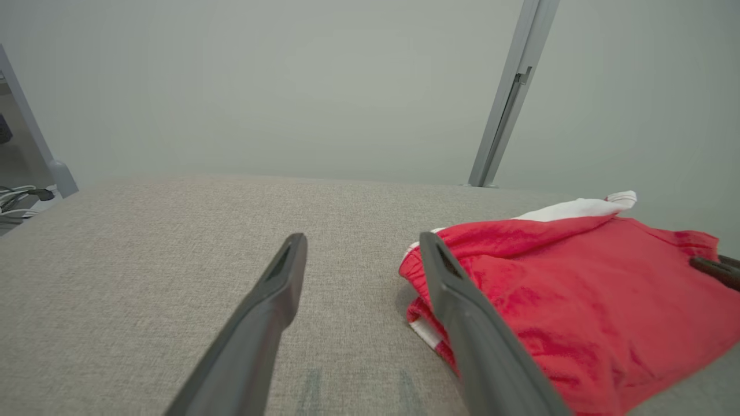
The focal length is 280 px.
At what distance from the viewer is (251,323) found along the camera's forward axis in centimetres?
6.9

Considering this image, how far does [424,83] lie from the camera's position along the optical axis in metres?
0.592

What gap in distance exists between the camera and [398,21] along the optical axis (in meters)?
0.534

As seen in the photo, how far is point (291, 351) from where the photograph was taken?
0.520 ft

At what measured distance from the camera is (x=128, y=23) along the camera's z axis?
0.512m

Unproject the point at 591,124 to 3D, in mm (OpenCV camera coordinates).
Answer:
(524, -231, 649)

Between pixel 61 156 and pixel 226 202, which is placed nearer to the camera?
pixel 226 202

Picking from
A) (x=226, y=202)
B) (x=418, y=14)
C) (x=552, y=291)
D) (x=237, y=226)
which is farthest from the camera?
(x=418, y=14)

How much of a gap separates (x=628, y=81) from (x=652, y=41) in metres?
0.085

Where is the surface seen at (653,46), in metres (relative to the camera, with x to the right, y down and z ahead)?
(0.610, -0.378, 0.563)

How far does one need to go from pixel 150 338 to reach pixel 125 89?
0.667 metres

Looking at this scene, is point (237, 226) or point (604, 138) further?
point (604, 138)

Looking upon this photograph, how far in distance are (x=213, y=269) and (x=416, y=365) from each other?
15.9 cm

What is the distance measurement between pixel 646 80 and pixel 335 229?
31.63 inches

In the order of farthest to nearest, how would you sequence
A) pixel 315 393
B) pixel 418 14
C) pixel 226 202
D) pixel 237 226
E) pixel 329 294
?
1. pixel 418 14
2. pixel 226 202
3. pixel 237 226
4. pixel 329 294
5. pixel 315 393

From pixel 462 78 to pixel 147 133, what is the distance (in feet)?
2.328

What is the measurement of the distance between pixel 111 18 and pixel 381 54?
1.720 feet

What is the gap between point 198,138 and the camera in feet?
2.087

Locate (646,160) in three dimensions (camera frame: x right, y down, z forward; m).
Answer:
(0.714, -0.158, 0.695)

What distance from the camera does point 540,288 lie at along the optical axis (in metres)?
0.161

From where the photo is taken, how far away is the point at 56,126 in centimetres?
60.4

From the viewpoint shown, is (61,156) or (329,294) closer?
(329,294)

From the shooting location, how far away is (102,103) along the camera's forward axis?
586 millimetres
